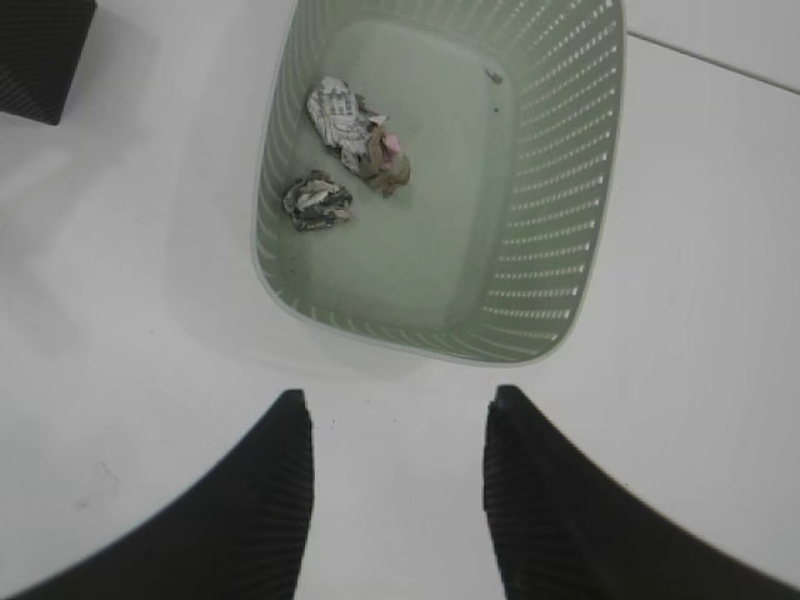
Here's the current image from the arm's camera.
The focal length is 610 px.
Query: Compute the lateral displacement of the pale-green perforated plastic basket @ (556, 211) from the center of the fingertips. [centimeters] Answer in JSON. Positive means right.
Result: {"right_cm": 8.8}
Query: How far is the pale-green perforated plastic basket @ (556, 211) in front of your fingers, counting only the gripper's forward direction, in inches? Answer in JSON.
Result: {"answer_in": 8.1}
